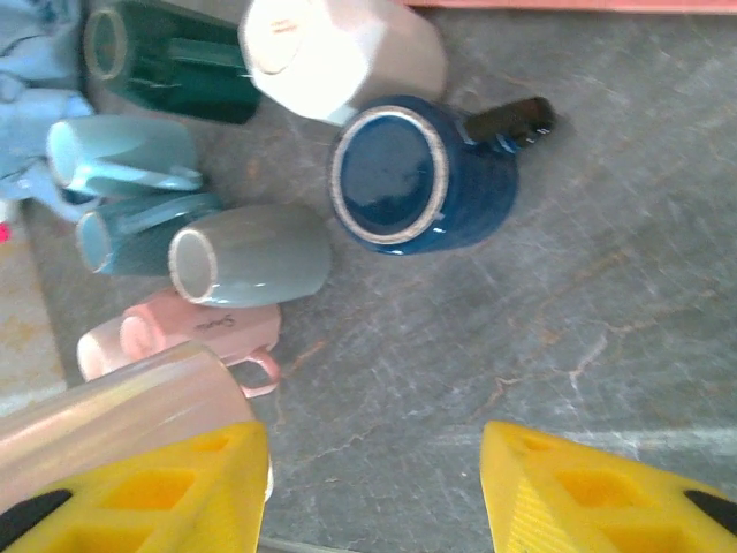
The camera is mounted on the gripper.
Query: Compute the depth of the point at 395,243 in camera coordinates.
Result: Roughly 23.3 centimetres.
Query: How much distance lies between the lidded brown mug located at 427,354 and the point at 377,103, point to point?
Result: There isn't a lidded brown mug in this view.
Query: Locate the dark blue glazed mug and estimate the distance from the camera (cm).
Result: 420,177, 22.3 centimetres
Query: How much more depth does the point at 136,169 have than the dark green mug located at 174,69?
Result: Around 7.0 centimetres, I think.
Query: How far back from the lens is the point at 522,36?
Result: Approximately 26.5 centimetres.
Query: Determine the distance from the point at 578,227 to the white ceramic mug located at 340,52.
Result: About 16.5 centimetres apart.
